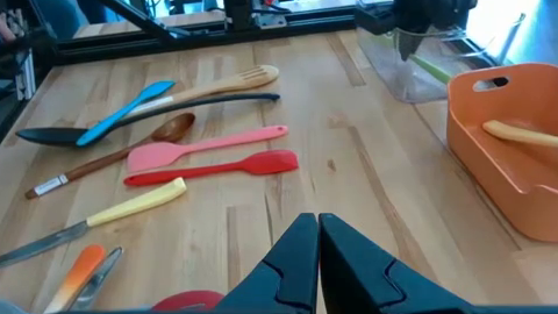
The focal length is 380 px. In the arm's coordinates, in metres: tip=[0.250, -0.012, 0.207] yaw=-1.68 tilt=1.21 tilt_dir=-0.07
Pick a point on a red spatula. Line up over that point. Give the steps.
Red spatula: at (272, 161)
Going straight down, the gripper lands: below the image
Gap right in the image ≈ -0.052 m
Gap up in the image ≈ 0.281 m
Image right, in the arm's axes = (cos(yaw), sin(yaw)) = (cos(-1.68), sin(-1.68)) = (-0.109, -0.994)
Image up, in the arm's axes = (-sin(yaw), cos(yaw)) = (0.994, -0.109)
Move = gap right * image right + gap up * image up = -0.052 * (-0.109, -0.994) + 0.281 * (0.994, -0.109) = (0.285, 0.021) m
Goal = tip + move = (0.250, -0.012) + (0.285, 0.021) = (0.535, 0.009) m
Distance to move = sqrt(0.285^2 + 0.021^2) = 0.286 m
Lined up to begin with (within 0.02 m)? 0.286 >= 0.02, so no
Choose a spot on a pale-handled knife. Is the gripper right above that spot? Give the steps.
Pale-handled knife: at (171, 190)
Going straight down, the gripper lands: below the image
Gap right in the image ≈ -0.164 m
Gap up in the image ≈ 0.233 m
Image right, in the arm's axes = (cos(yaw), sin(yaw)) = (cos(-1.68), sin(-1.68)) = (-0.109, -0.994)
Image up, in the arm's axes = (-sin(yaw), cos(yaw)) = (0.994, -0.109)
Move = gap right * image right + gap up * image up = -0.164 * (-0.109, -0.994) + 0.233 * (0.994, -0.109) = (0.249, 0.138) m
Goal = tip + move = (0.250, -0.012) + (0.249, 0.138) = (0.499, 0.126) m
Distance to move = sqrt(0.249^2 + 0.138^2) = 0.285 m
Lined up (within 0.02 m)? 0.285 >= 0.02, so no
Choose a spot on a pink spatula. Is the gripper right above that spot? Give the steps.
Pink spatula: at (154, 155)
Going straight down, the gripper lands: below the image
Gap right in the image ≈ -0.204 m
Gap up in the image ≈ 0.302 m
Image right, in the arm's axes = (cos(yaw), sin(yaw)) = (cos(-1.68), sin(-1.68)) = (-0.109, -0.994)
Image up, in the arm's axes = (-sin(yaw), cos(yaw)) = (0.994, -0.109)
Move = gap right * image right + gap up * image up = -0.204 * (-0.109, -0.994) + 0.302 * (0.994, -0.109) = (0.322, 0.170) m
Goal = tip + move = (0.250, -0.012) + (0.322, 0.170) = (0.572, 0.158) m
Distance to move = sqrt(0.322^2 + 0.170^2) = 0.364 m
Lined up (within 0.02 m)? 0.364 >= 0.02, so no
